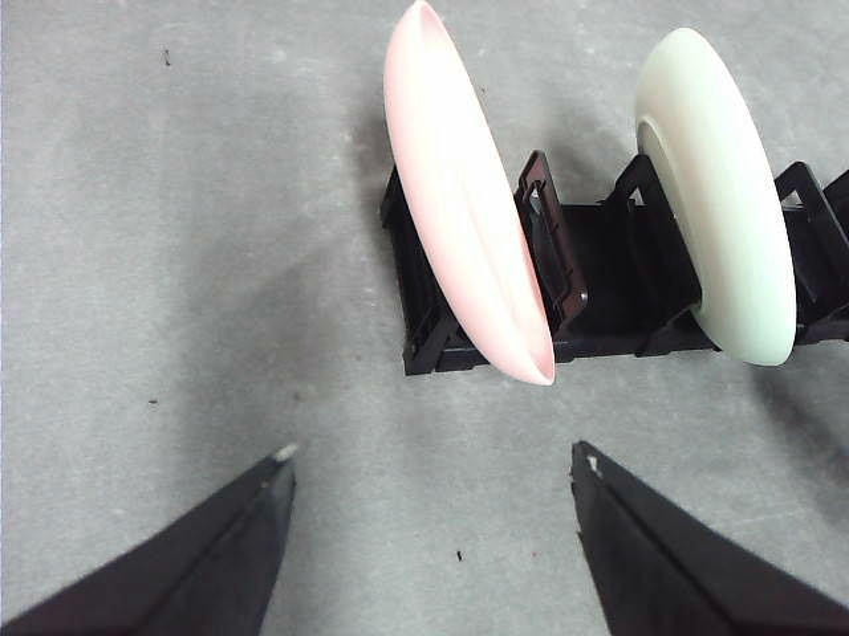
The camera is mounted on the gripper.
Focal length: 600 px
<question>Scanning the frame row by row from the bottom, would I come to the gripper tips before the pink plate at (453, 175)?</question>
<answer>Yes.</answer>
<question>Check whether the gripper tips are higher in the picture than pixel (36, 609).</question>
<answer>Yes.</answer>
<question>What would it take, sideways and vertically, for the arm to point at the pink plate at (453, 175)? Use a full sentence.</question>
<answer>For the TCP to aim directly at the pink plate at (453, 175), the required in-plane correction is 0.6 cm to the right and 4.1 cm up.</answer>
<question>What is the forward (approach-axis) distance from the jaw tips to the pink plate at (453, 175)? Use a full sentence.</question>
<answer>Only counting the approach direction, the pink plate at (453, 175) is forward of the fingertip plane by 13.3 cm.</answer>
